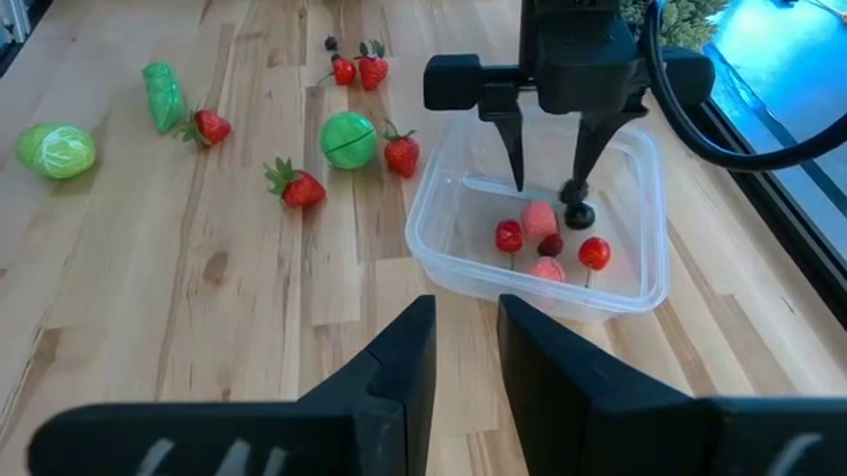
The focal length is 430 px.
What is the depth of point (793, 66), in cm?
205.4
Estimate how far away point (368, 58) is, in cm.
44.5
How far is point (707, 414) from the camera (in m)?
0.037
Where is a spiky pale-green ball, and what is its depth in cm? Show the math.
Position in the image: (54, 151)
Edge pixels: (55, 123), (55, 177)
Size in the image = 177 - 123 = 54 px
Physical size ≈ 4.5 cm
Depth = focal length * physical size / size in the image = 430 * 4.5 / 54 = 35.8 cm
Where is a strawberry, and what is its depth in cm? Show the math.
Position in the image: (301, 191)
Edge pixels: (282, 198), (302, 171)
Size in the image = sqrt((302 - 282)^2 + (198 - 171)^2) = 34 px
Physical size ≈ 2.8 cm
Depth = focal length * physical size / size in the image = 430 * 2.8 / 34 = 35.4 cm
